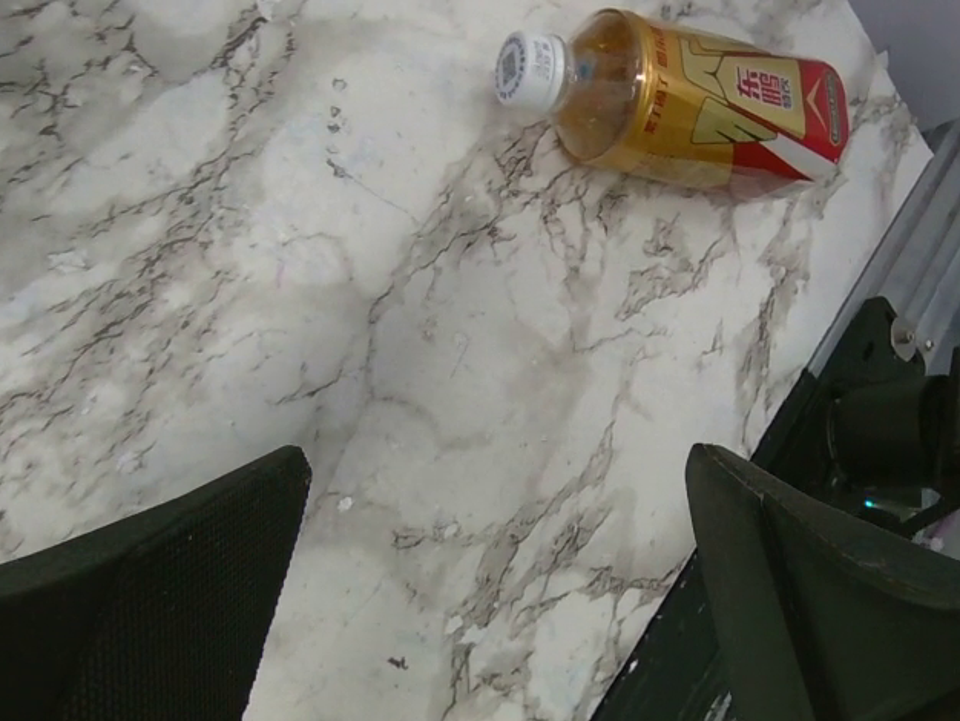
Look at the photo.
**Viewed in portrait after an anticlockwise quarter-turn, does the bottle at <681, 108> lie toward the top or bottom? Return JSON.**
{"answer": "top"}

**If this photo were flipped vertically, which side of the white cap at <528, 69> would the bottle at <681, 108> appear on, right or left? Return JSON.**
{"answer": "right"}

